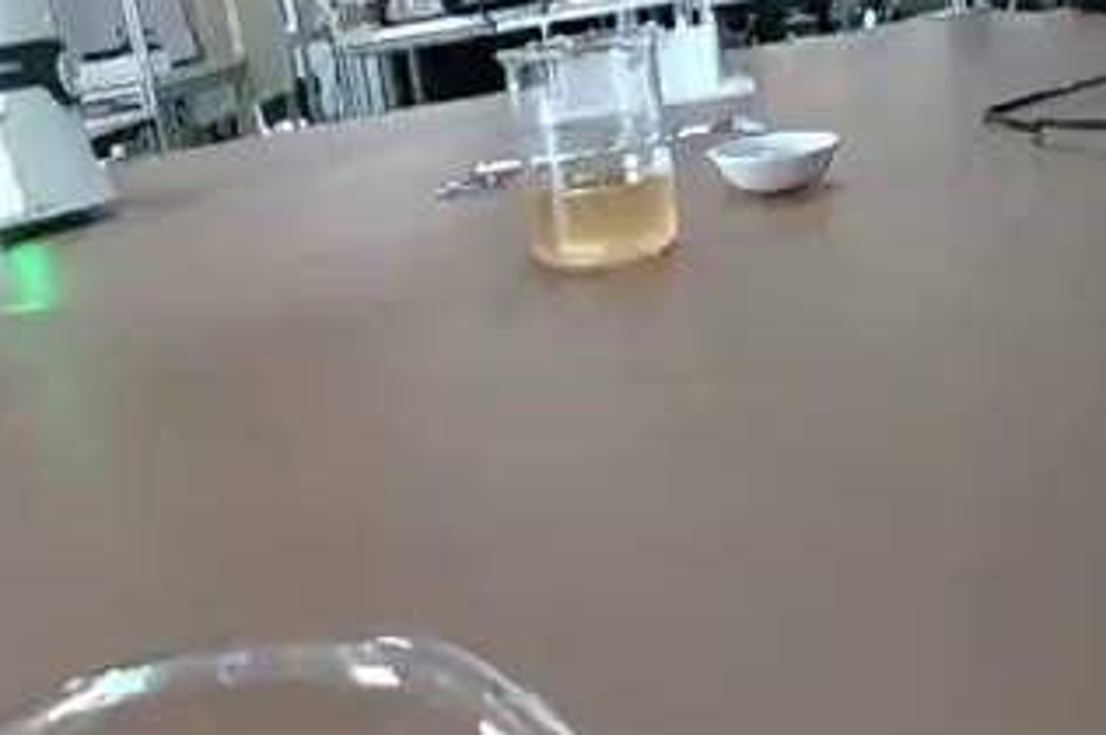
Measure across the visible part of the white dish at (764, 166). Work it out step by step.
Actual span ≈ 5.9 cm
Opposite edges: (715, 164), (831, 164)
Span in pixels = 831 - 715 = 116 px
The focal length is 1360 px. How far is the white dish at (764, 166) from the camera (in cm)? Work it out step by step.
Depth = focal length * actual span / span in pixels = 1360 * 5.9 / 116 = 69.2 cm
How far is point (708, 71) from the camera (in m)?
1.226
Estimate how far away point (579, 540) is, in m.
0.329
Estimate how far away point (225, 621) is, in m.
0.320
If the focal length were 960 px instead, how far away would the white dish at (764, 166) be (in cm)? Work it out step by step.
Depth = focal length * actual span / span in pixels = 960 * 5.9 / 116 = 48.8 cm
